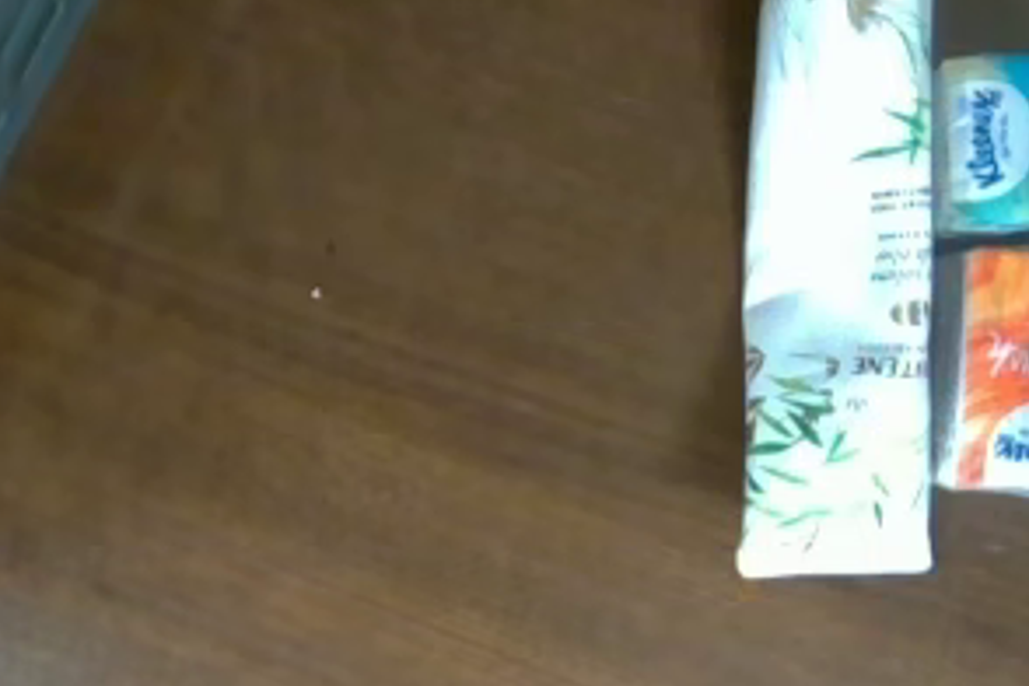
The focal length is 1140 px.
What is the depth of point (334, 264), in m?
0.377
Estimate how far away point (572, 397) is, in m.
0.379
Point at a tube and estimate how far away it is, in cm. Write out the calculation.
Position in the image: (841, 103)
Edges: (746, 224), (928, 226)
Size in pixels = √((928 − 746)² + (226 − 224)²) = 182 px
True size ≈ 5.2 cm
Distance = focal length × true size / size in pixels = 1140 × 5.2 / 182 = 32.6 cm
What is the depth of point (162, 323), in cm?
37.9
